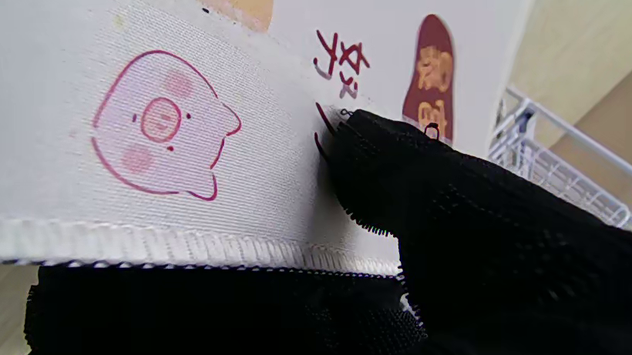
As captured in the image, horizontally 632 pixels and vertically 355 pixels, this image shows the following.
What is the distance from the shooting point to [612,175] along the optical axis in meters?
0.442

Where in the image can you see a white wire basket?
[606, 192]

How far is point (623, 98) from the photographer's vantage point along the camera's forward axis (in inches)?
17.94

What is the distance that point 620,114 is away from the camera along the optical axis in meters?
0.453

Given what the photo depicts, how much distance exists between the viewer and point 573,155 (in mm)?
459

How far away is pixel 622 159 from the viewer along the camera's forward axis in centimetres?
44.1

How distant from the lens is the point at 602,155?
1.424ft
